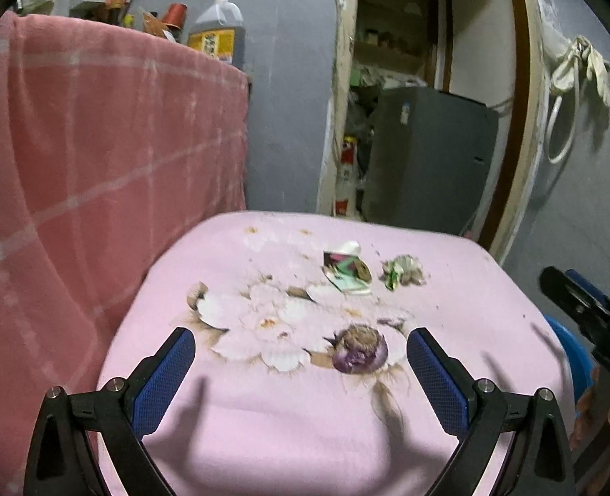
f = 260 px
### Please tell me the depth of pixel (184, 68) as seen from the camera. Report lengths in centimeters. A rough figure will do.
22 centimeters

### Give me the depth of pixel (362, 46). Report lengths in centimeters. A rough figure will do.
141 centimeters

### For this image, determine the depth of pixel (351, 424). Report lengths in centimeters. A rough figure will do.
12 centimeters

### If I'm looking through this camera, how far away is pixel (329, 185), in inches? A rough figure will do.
28 inches

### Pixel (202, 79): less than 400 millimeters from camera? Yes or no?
Yes

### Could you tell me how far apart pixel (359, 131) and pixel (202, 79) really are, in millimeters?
1426 millimeters

